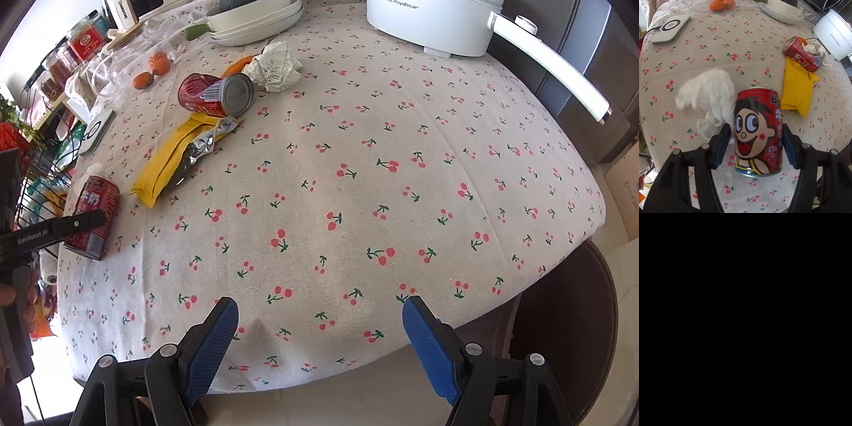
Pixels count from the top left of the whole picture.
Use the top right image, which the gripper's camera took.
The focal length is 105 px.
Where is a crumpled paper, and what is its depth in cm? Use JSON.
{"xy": [817, 49], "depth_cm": 22.4}
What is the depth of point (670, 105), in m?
0.101
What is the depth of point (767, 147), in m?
0.083
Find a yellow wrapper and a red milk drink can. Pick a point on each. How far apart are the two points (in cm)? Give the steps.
Yellow wrapper: at (796, 91), depth ~ 16.8 cm
Red milk drink can: at (757, 132), depth ~ 8.7 cm
Difference in the image plane ~ 8.0 cm
Depth difference = 16.8 - 8.7 = 8.1 cm
Straight-line distance = sqrt(difference in the image plane**2 + depth difference**2) = sqrt(8.0**2 + 8.1**2) = 11.4 cm
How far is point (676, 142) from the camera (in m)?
0.091
